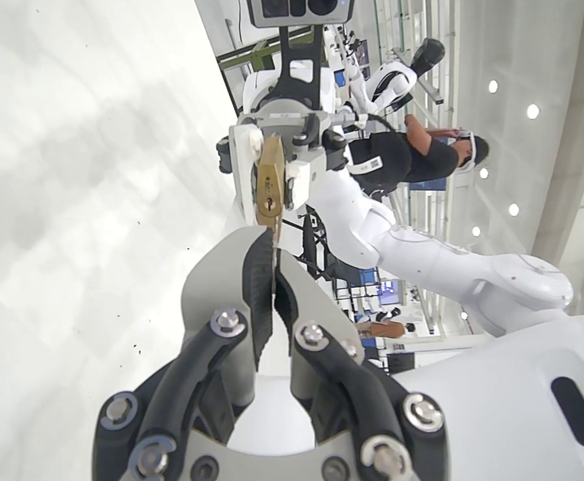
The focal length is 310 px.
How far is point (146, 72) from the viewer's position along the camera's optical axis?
0.374 metres

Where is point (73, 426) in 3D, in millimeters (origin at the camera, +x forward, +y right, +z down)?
(208, -161, 137)

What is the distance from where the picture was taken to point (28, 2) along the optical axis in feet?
0.737

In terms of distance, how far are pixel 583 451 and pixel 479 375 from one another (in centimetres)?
11.2

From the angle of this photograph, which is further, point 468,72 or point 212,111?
point 468,72

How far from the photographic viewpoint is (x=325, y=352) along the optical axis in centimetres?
8.2

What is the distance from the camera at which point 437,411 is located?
0.072 meters

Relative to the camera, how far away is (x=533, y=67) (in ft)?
13.083

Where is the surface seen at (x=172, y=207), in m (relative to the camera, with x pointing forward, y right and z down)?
(0.388, -0.151, -0.041)

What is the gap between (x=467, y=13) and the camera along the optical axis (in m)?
4.436

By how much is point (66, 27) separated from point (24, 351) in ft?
0.902

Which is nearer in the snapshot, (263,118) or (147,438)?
(147,438)

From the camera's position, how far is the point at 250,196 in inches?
6.83

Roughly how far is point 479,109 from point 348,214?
5753 mm

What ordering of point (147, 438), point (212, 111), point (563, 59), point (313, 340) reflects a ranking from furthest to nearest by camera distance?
point (563, 59) > point (212, 111) > point (313, 340) > point (147, 438)

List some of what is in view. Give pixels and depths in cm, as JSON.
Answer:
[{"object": "padlock", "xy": [270, 177], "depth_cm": 14.3}, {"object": "key", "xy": [275, 260], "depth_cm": 12.2}]

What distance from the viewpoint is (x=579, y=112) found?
146.43 inches

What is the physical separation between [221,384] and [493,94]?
5931mm
